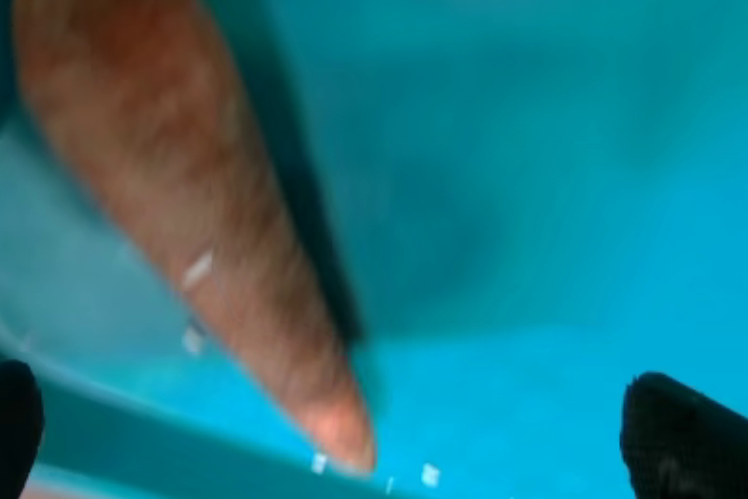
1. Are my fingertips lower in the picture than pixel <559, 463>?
No.
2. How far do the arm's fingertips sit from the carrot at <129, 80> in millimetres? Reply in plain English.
It measures 56 millimeters.
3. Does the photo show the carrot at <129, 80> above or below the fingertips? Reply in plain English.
In the photo, the carrot at <129, 80> is above the fingertips.
